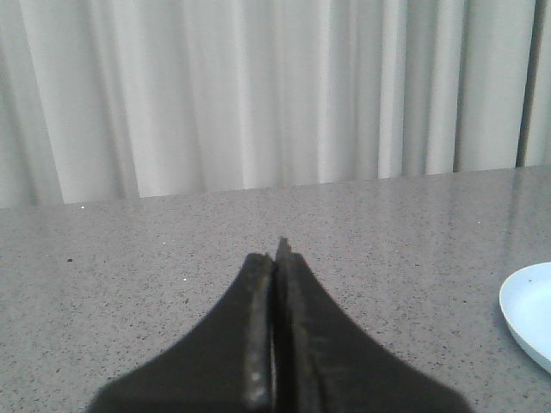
| nearer to lens (the surface at [181, 291] / the surface at [380, 192]) | The surface at [181, 291]. |
| depth order the surface at [102, 367] vs the surface at [250, 77] - farther | The surface at [250, 77]. |
| lens-to-surface at [442, 97] distance | 72.1 cm. |
| distance from camera to the surface at [217, 209] | 66.9 cm. |
